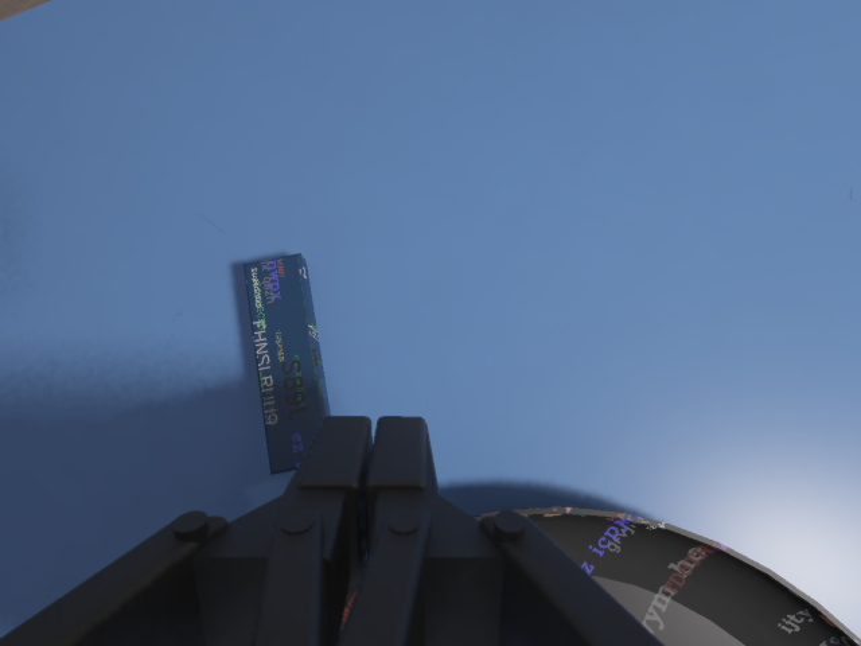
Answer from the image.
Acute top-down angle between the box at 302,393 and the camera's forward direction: 10°
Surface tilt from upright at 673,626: 90°
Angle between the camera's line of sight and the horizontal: 78°
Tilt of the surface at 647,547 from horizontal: 27°
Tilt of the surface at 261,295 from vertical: 90°
